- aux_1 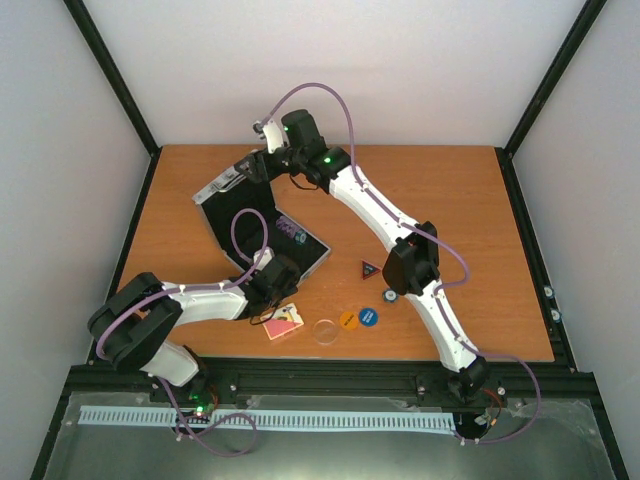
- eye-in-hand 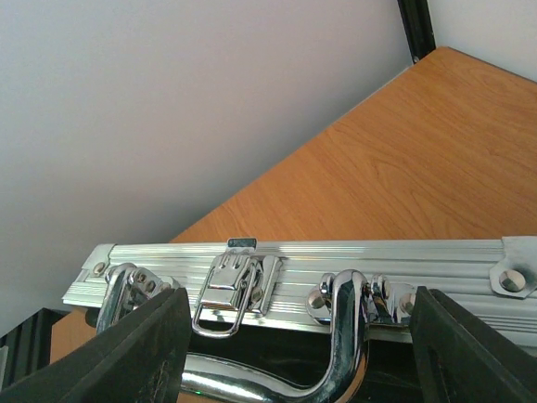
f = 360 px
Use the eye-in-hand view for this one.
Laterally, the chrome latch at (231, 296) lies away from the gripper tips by 24 mm left.
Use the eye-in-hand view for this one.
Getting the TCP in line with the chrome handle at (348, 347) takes 12 mm right and 8 mm down.
